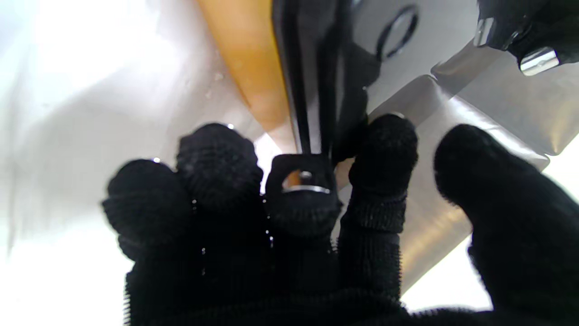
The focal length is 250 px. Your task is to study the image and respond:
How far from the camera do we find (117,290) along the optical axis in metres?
0.205

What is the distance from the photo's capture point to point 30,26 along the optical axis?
6.9 centimetres

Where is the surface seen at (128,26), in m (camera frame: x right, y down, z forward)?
(-0.055, -0.048, 0.085)

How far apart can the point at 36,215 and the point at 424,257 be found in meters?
0.397

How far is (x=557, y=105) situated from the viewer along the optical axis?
1.262 ft

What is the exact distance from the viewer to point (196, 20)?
98 millimetres

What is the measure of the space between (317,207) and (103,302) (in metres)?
0.233

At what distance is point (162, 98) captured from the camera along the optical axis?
112 mm

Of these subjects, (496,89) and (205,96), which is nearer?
(205,96)

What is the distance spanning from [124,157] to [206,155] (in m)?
0.073

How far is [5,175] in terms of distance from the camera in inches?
3.60

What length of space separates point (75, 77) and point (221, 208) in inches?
2.72

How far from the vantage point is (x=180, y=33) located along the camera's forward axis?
9.7 cm

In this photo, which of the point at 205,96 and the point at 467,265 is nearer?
the point at 205,96

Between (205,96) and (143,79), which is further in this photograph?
(205,96)

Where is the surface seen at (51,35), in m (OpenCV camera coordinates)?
(-0.072, -0.039, 0.074)

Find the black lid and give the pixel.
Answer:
[312, 68]

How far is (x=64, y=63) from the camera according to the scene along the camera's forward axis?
80 mm
